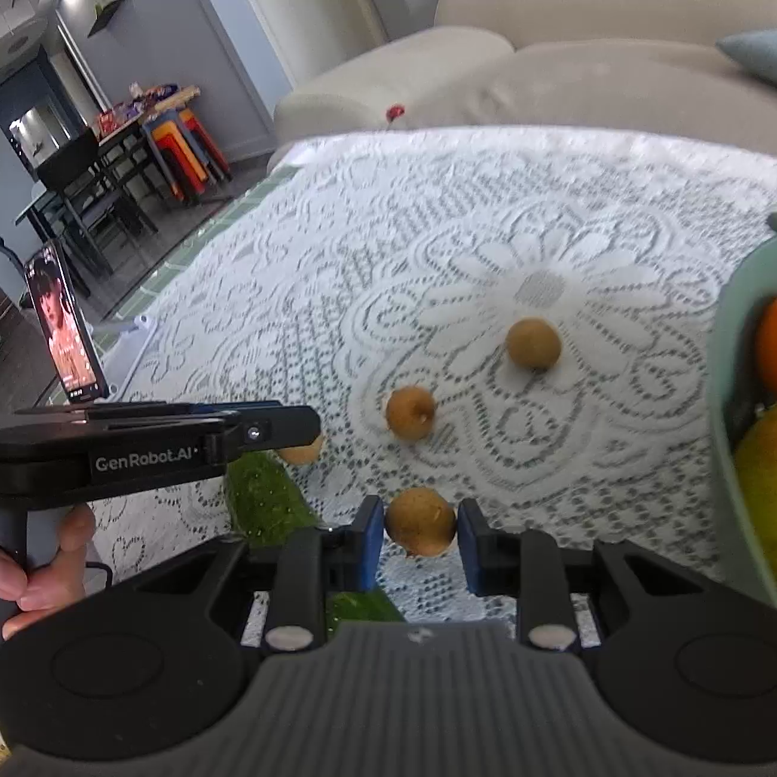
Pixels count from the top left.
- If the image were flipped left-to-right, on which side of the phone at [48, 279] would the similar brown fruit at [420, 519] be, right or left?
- Left.
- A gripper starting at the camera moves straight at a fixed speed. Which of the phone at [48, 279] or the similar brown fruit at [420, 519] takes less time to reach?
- The similar brown fruit.
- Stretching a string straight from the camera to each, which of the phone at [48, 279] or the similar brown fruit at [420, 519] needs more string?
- The phone.
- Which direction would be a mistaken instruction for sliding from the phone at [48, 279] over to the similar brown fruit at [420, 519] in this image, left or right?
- Left.
